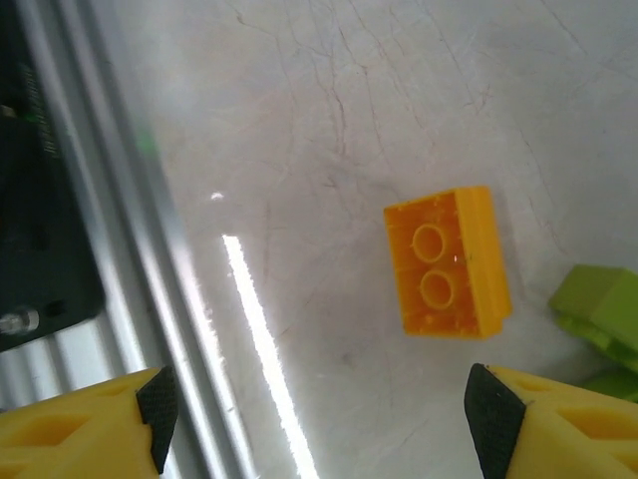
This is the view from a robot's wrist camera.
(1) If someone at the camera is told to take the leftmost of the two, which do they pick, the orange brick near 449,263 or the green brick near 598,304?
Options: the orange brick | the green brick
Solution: the orange brick
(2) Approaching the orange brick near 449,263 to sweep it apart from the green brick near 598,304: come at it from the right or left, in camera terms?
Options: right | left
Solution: right
